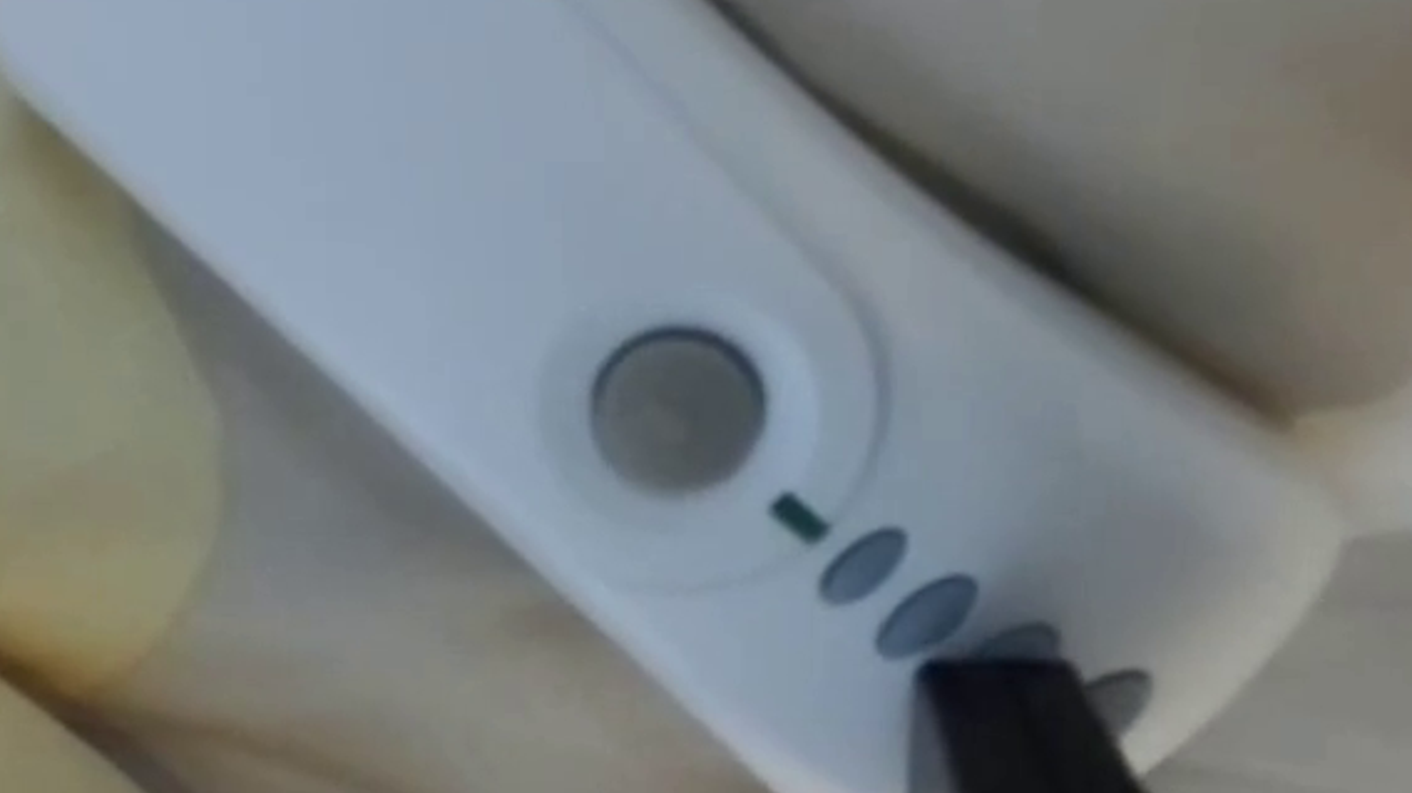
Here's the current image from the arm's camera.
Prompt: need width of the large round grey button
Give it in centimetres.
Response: Maybe 1.5 cm.

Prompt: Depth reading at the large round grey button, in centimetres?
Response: I'd say 15.6 cm.

